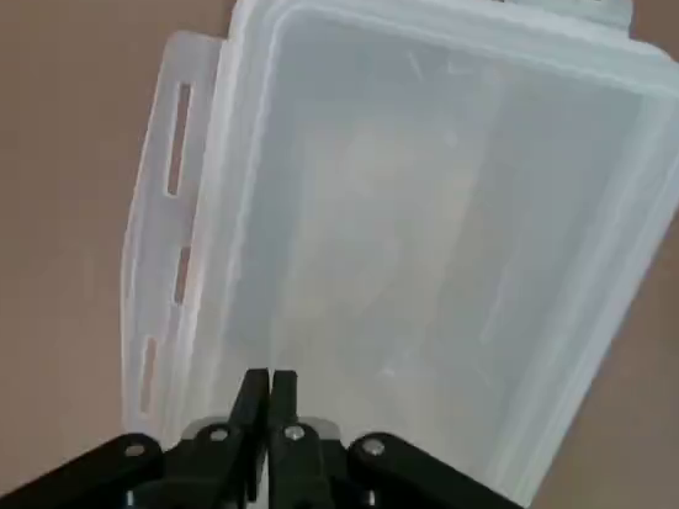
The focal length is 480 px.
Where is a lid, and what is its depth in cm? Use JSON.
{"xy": [419, 194], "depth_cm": 27.9}
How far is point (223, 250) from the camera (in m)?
0.242
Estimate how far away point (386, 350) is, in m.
0.309
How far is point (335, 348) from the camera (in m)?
0.307
